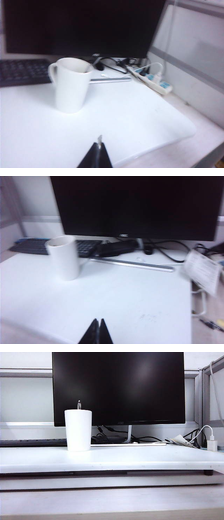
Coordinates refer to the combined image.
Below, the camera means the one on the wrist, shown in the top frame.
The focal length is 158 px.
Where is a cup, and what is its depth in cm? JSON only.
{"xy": [70, 87], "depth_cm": 36.5}
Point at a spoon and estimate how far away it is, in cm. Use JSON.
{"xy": [89, 65], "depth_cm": 40.3}
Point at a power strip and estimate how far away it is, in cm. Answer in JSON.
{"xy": [157, 85], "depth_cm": 79.2}
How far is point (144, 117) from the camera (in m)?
0.490
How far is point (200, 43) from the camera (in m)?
0.732
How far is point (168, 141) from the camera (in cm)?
43.0
